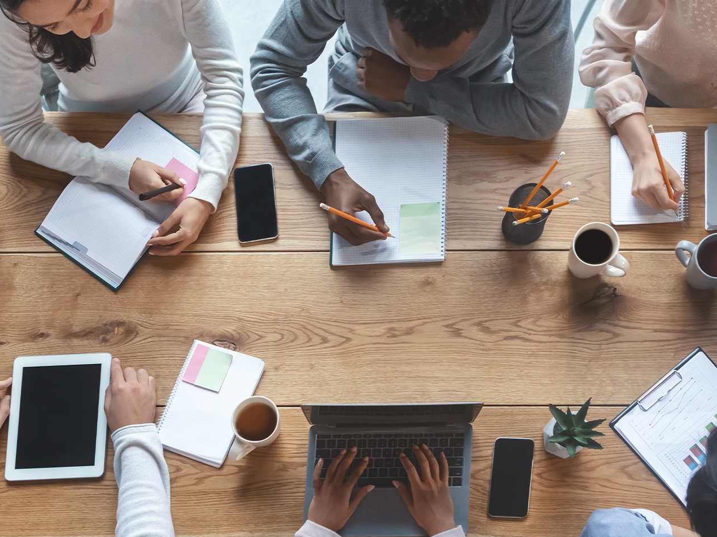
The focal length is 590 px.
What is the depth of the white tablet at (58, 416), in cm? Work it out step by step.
Opposite edges: (58, 355), (58, 479)
Physical span parallel to the image plane ~ 24.1 cm
Span in the image = 479 - 355 = 124 px
Depth = focal length * physical span / span in the image = 590 * 24.1 / 124 = 114.7 cm
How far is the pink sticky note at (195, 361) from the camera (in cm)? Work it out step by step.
Opposite edges: (203, 345), (187, 382)
Physical span parallel to the image plane ~ 8.1 cm
Span in the image = sqrt((203 - 187)**2 + (382 - 345)**2) = 40 px
Depth = focal length * physical span / span in the image = 590 * 8.1 / 40 = 119.5 cm
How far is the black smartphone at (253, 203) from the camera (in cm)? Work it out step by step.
Opposite edges: (252, 165), (258, 240)
Physical span parallel to the image plane ~ 16.3 cm
Span in the image = sqrt((258 - 252)**2 + (240 - 165)**2) = 75 px
Depth = focal length * physical span / span in the image = 590 * 16.3 / 75 = 128.2 cm
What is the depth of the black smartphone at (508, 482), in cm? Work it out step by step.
Opposite edges: (515, 438), (507, 517)
Physical span parallel to the image plane ~ 15.0 cm
Span in the image = sqrt((515 - 507)**2 + (517 - 438)**2) = 79 px
Depth = focal length * physical span / span in the image = 590 * 15.0 / 79 = 112.0 cm
